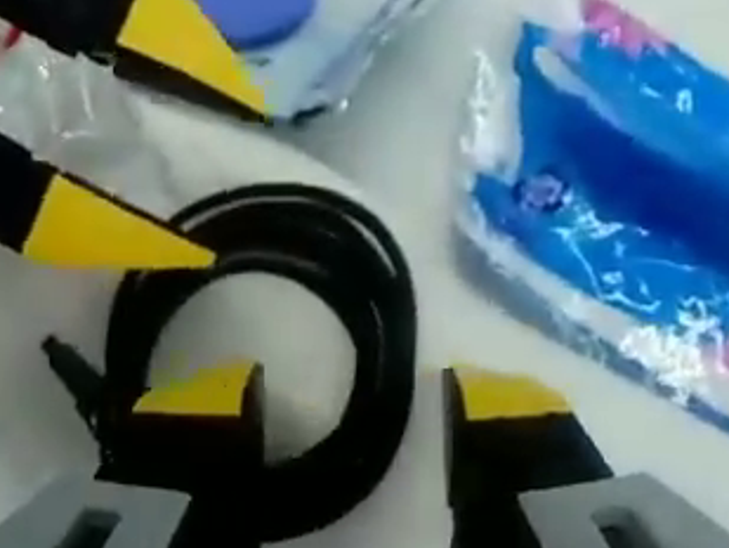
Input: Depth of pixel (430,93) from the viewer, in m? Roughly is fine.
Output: 0.16 m
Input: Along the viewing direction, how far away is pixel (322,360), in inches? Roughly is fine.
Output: 6 in
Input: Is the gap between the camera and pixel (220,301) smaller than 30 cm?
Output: yes
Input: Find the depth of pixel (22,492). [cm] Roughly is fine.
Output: 15 cm
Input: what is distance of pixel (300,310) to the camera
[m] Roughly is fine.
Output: 0.15 m
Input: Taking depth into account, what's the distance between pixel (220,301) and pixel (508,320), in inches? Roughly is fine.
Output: 3 in
